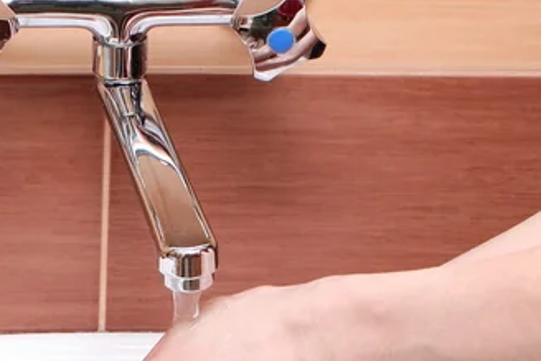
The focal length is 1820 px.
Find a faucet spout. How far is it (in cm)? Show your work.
Position in the image: (162, 187)
Edges: (121, 83), (202, 289)
Apparent size = sqrt((202 - 121)^2 + (289 - 83)^2) = 221 px
True size ≈ 11.8 cm
Depth = focal length * true size / apparent size = 1820 * 11.8 / 221 = 97.2 cm
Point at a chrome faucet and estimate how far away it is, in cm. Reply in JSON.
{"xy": [119, 30], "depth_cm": 97.5}
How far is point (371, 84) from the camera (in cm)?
109.7
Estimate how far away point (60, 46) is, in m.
1.056
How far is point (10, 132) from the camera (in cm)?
107.4
